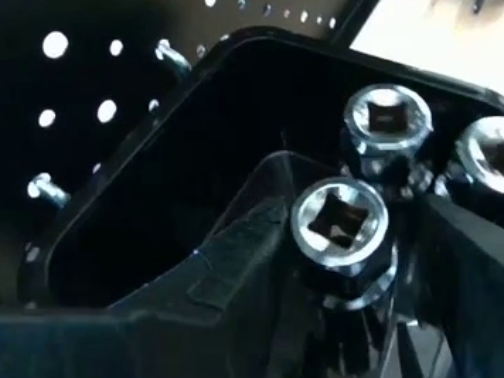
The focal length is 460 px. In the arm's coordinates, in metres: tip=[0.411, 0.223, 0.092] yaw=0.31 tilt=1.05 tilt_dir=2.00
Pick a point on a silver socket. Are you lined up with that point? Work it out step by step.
Silver socket: pixel (339, 222)
Where the gripper would land if it went straight down: (361, 217)
Error right in the image ~ -0.004 m
Error up in the image ~ -0.008 m
Image right, in the arm's axes = (cos(yaw), sin(yaw)) = (cos(0.31), sin(0.31)) = (0.952, 0.305)
Image up, in the arm's axes = (-sin(yaw), cos(yaw)) = (-0.305, 0.952)
Move = error right * image right + error up * image up = -0.004 * (0.952, 0.305) + (-0.008) * (-0.305, 0.952) = (-0.001, -0.009) m
Goal = tip + move = (0.411, 0.223) + (-0.001, -0.009) = (0.410, 0.214) m
Length of the move = sqrt((-0.001)**2 + (-0.009)**2) = 0.009 m
Lined up (within 0.02 m)? 0.009 < 0.02, so yes
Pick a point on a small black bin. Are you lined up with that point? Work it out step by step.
Small black bin: pixel (203, 147)
Where the gripper would land if it went straight down: (361, 217)
Error right in the image ~ -0.048 m
Error up in the image ~ 0.031 m
Image right, in the arm's axes = (cos(yaw), sin(yaw)) = (cos(0.31), sin(0.31)) = (0.952, 0.305)
Image up, in the arm's axes = (-sin(yaw), cos(yaw)) = (-0.305, 0.952)
Move = error right * image right + error up * image up = -0.048 * (0.952, 0.305) + 0.031 * (-0.305, 0.952) = (-0.055, 0.015) m
Goal = tip + move = (0.411, 0.223) + (-0.055, 0.015) = (0.356, 0.238) m
Length of the move = sqrt((-0.055)**2 + 0.015**2) = 0.057 m
Lined up (within 0.02 m)? 0.057 >= 0.02, so no
